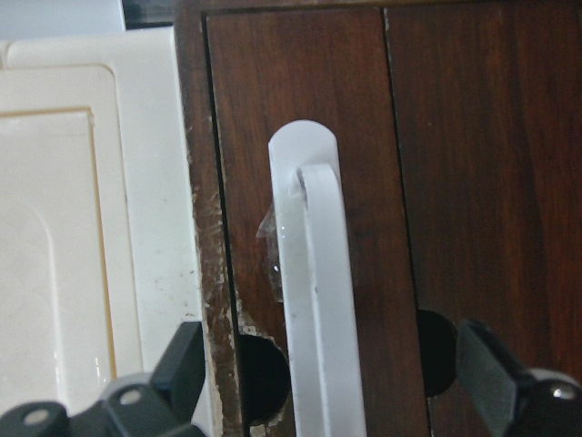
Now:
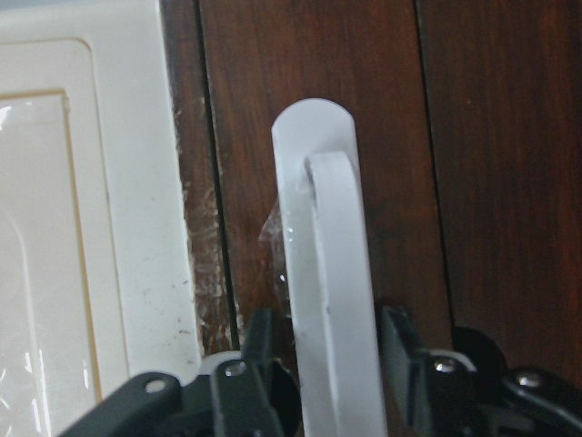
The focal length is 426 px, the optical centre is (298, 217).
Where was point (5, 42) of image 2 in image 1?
[40, 66]
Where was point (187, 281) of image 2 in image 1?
[194, 271]
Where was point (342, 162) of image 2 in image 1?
[327, 172]
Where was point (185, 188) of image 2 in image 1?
[194, 192]
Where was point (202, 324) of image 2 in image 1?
[207, 307]
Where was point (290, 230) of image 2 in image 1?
[283, 228]
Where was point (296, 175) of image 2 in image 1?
[289, 183]
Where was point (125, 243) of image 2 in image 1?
[141, 239]
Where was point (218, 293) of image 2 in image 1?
[221, 280]
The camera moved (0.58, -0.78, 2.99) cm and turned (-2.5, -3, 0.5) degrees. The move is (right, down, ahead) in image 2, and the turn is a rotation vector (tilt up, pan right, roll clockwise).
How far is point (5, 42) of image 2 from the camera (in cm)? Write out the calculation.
Same point in image 1: (40, 66)
Lens distortion: small
Corrected for the turn = (40, 66) rotated by (2.5, 3, -0.5) degrees = (64, 52)
Parallax in x = 64 − 5 = 59 px
Pixels from centre = 64 − 298 = -234 px
Depth = (focal length × move right − pixels from centre × move ahead) ÷ parallax = (426 × 0.58 − (-234) × 2.99) ÷ 59 = (247.08 − (-699.66)) ÷ 59 = 946.74 ÷ 59 = 16.0 cm
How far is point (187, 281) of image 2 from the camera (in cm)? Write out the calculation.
Same point in image 1: (194, 271)
Lens distortion: small
Corrected for the turn = (194, 271) rotated by (2.5, 3, -0.5) degrees = (218, 252)
Parallax in x = 218 − 187 = 31 px
Pixels from centre = 218 − 298 = -80 px
Depth = (focal length × move right − pixels from centre × move ahead) ÷ parallax = (426 × 0.58 − (-80) × 2.99) ÷ 31 = (247.08 − (-239.2)) ÷ 31 = 486.28 ÷ 31 = 15.7 cm
